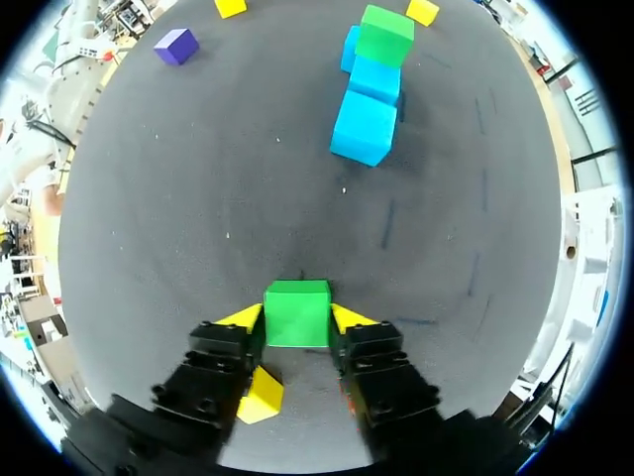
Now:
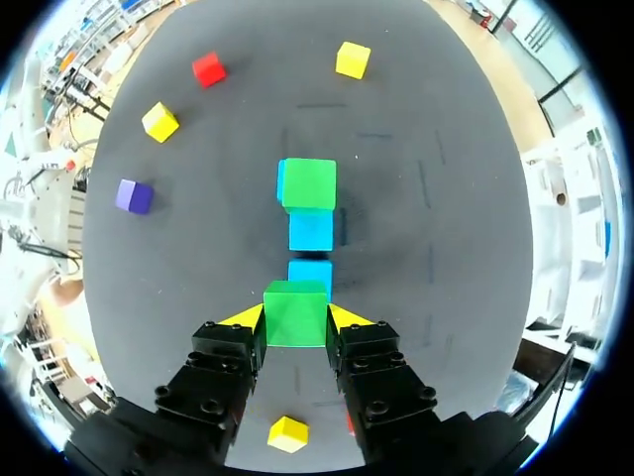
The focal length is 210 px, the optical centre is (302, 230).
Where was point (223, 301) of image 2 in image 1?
[230, 147]
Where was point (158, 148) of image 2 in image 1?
[220, 21]
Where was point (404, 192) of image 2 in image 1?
[461, 109]
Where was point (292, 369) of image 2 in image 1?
[292, 272]
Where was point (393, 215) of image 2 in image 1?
[450, 121]
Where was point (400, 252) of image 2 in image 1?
[456, 157]
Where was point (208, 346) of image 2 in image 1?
on the gripper
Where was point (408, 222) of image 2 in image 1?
[464, 135]
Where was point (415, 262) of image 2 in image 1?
[470, 176]
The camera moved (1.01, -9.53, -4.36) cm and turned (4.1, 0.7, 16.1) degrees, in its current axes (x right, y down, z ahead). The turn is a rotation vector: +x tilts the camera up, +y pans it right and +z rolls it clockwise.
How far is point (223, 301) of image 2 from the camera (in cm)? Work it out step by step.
In image 1: (230, 147)
Lens distortion: too large to triangulate
Depth: about 17.3 cm
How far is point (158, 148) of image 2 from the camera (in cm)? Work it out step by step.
In image 1: (220, 21)
Lens distortion: too large to triangulate
Depth: about 18.9 cm
